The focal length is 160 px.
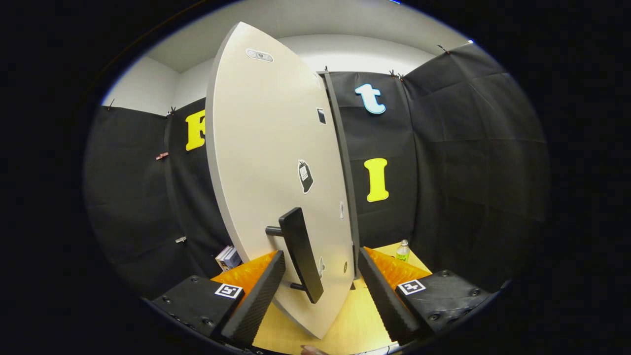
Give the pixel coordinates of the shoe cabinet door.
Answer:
(266, 162)

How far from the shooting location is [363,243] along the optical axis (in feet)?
3.624

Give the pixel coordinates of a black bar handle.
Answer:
(301, 254)

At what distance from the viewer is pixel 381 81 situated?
2.885ft

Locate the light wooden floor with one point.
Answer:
[355,320]

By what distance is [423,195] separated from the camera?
39.47 inches

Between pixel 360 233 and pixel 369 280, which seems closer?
pixel 369 280

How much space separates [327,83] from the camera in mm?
399

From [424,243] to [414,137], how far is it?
93.9 cm

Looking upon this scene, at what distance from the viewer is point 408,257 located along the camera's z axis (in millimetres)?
688

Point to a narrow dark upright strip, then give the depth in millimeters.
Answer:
[344, 161], 448 millimeters

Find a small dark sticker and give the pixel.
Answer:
(305, 176)

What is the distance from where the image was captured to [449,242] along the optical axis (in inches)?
30.36

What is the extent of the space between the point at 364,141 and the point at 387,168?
0.845ft

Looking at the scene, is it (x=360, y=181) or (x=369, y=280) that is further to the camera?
(x=360, y=181)

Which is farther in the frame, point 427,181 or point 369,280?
point 427,181

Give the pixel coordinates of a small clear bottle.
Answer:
(403, 251)

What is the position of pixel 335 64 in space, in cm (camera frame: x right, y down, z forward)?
(11.4, -97.3, 83.5)

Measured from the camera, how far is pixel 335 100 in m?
0.416

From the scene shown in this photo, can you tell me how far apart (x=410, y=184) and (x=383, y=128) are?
488mm

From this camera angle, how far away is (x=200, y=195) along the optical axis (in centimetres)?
78.3

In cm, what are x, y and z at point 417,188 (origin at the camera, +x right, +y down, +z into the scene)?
(72.3, 3.9, 104.7)

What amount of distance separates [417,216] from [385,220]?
11.42 inches
